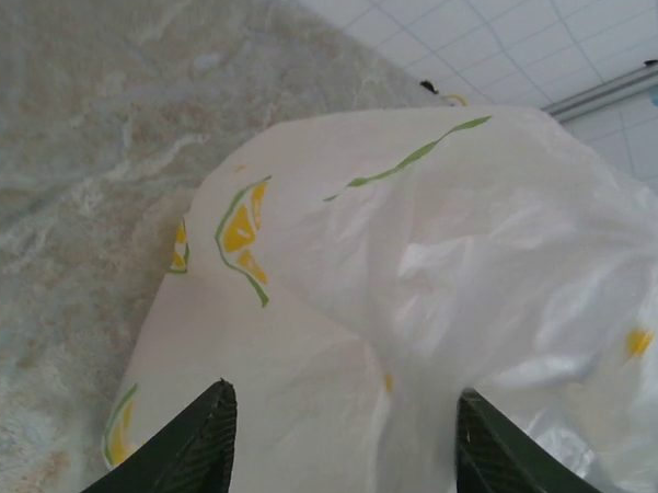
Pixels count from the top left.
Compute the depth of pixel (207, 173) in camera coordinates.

~13.5 inches

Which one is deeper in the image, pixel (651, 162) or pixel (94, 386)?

Pixel (651, 162)

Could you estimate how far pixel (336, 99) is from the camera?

~19.1 inches

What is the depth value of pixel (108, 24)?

~12.2 inches

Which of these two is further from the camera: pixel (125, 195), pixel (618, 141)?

Pixel (618, 141)

